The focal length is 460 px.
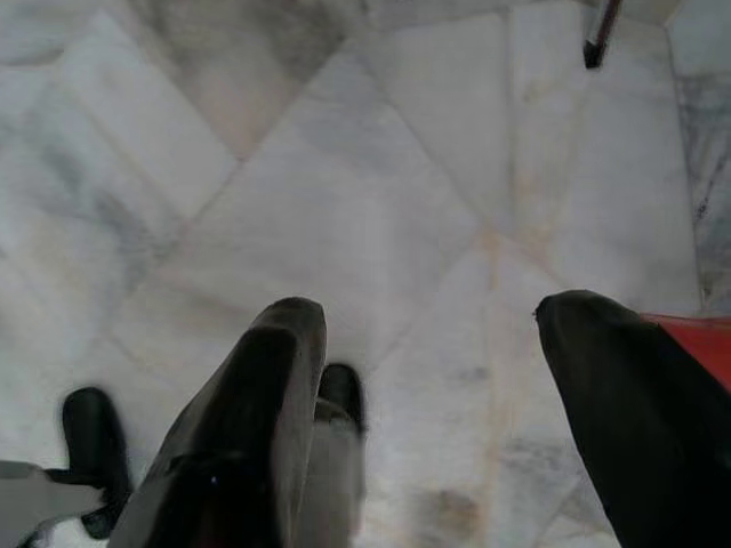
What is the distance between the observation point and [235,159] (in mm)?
659

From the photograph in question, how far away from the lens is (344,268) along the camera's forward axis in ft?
2.130

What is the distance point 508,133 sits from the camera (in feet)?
2.198

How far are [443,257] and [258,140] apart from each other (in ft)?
1.023

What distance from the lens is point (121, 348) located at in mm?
639

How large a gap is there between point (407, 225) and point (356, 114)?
176 millimetres

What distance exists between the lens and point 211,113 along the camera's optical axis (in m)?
0.663

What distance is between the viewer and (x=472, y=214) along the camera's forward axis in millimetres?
659

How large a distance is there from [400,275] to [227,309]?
246 millimetres

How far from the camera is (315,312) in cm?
9.4

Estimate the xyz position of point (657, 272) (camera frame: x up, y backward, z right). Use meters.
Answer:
(-0.013, -0.663, 0.421)

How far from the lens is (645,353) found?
0.226 feet

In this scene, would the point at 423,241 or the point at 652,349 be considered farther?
the point at 423,241

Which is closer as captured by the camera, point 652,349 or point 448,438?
point 652,349

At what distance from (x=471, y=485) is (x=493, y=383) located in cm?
14.6

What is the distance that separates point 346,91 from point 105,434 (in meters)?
0.572

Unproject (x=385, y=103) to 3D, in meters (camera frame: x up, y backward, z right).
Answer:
(0.232, -0.668, 0.028)

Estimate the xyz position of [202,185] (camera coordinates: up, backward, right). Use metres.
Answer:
(0.111, -0.656, -0.232)

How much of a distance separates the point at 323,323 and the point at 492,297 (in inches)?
22.93

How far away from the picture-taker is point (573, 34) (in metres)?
0.682
